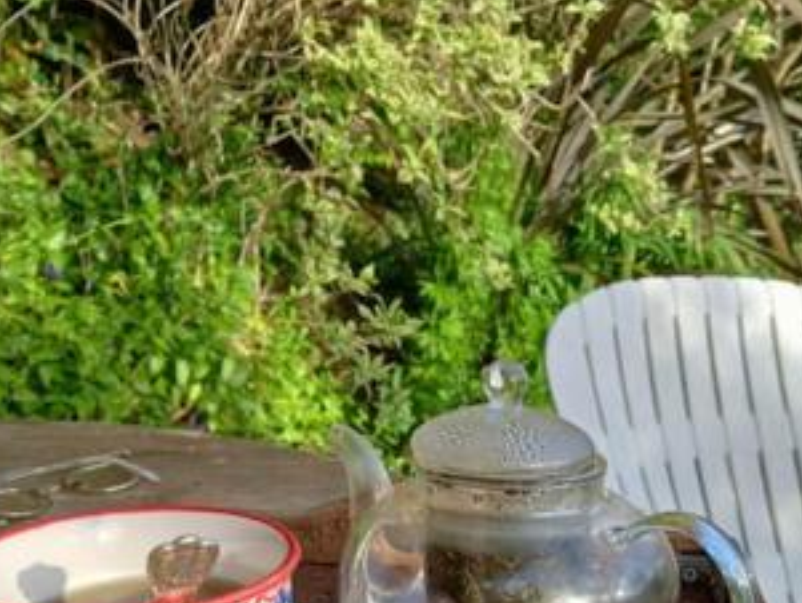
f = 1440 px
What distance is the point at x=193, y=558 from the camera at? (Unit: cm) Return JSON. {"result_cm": 46.4}
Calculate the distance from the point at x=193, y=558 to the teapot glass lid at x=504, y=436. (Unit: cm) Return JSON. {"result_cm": 14.5}
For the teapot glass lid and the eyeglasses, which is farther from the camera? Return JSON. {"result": "eyeglasses"}
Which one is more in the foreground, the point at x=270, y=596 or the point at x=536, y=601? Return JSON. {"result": "point at x=270, y=596"}
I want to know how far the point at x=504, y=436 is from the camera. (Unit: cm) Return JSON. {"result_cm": 55.4}
